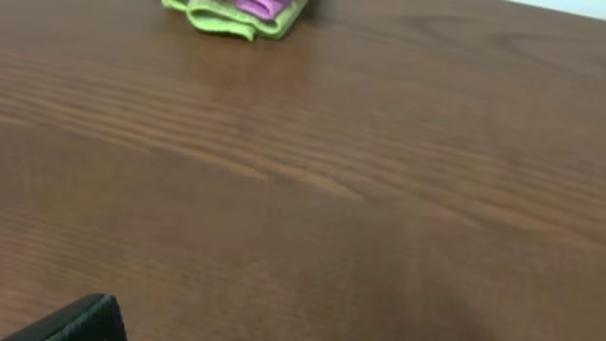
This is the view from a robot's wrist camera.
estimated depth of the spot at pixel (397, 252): 30.1 cm.
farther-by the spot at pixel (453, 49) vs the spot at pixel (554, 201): 13.6 cm.
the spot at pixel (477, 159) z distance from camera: 36.3 cm.
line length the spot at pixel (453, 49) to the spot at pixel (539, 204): 19.3 cm.
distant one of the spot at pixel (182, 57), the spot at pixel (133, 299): The spot at pixel (182, 57).
